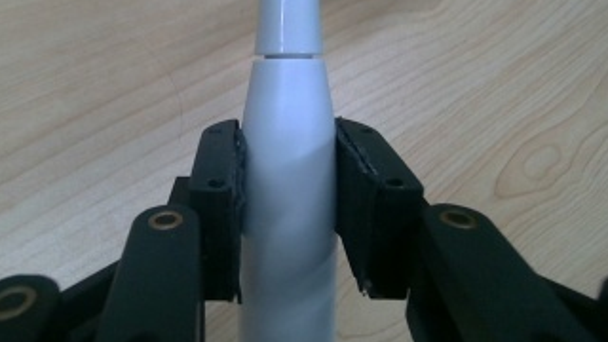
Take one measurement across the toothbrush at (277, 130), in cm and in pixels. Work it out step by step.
Physical span ≈ 2.1 cm
Edge pixels: (243, 130), (333, 132)
Span in the image = sqrt((333 - 243)^2 + (132 - 130)^2) = 90 px
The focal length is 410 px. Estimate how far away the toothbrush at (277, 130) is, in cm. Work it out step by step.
Distance from the camera = focal length * physical span / span in the image = 410 * 2.1 / 90 = 9.6 cm
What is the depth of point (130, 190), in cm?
17.3
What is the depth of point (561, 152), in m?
0.200
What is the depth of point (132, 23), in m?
0.200
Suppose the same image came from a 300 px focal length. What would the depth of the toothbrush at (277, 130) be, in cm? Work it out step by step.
Distance from the camera = focal length * physical span / span in the image = 300 * 2.1 / 90 = 7.0 cm
